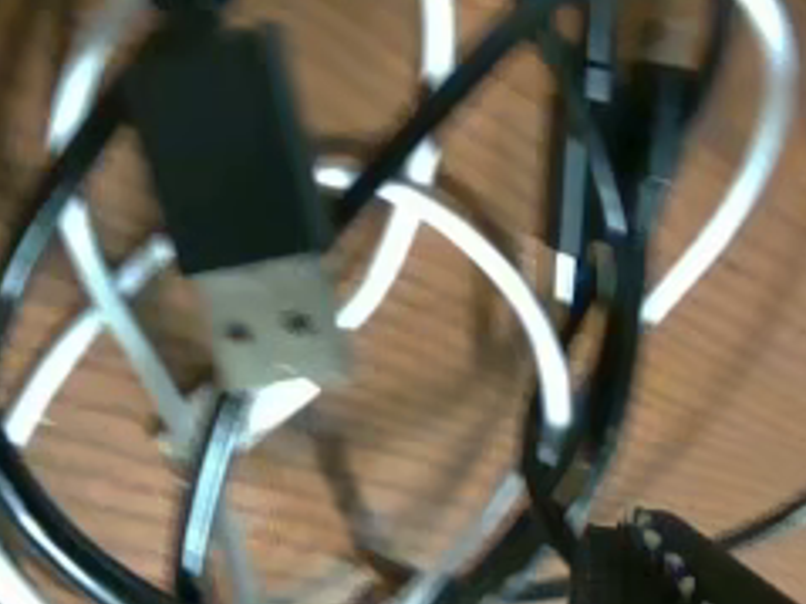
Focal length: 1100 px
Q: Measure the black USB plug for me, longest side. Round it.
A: 4 cm
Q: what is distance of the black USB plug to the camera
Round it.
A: 10 cm
